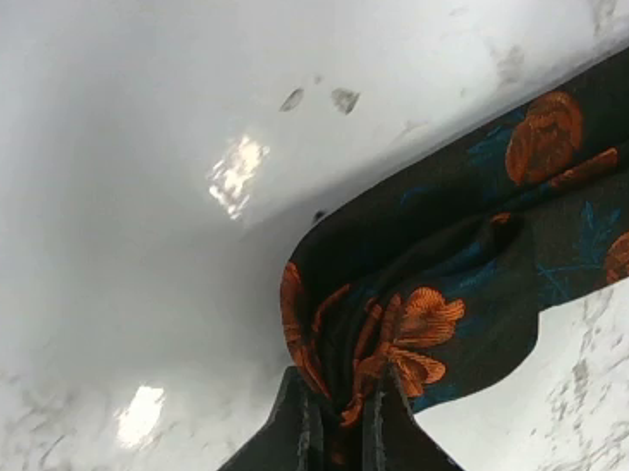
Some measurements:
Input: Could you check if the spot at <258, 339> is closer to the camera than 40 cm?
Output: yes
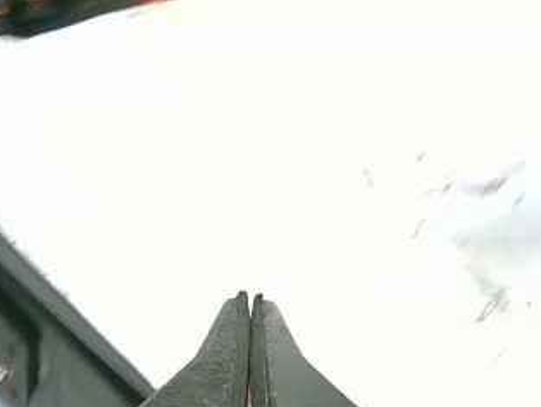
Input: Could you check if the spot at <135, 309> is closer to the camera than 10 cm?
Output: no
